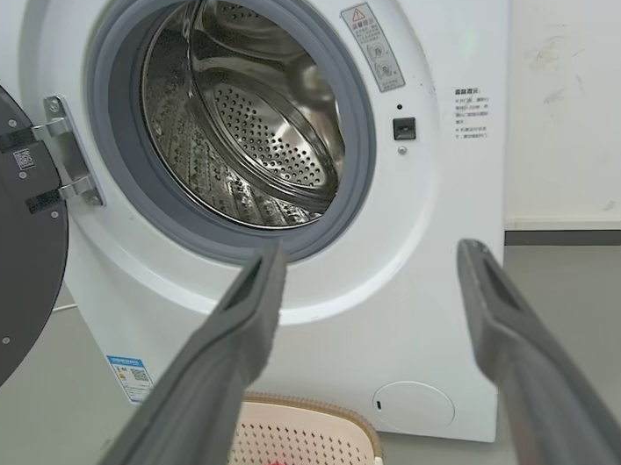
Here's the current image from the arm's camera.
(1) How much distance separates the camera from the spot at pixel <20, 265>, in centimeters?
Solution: 52.9 centimeters
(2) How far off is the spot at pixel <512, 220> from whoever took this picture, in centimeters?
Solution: 101.0 centimeters
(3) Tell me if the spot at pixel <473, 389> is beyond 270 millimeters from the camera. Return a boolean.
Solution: true
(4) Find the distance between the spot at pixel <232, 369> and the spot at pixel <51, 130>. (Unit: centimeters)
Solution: 56.1 centimeters
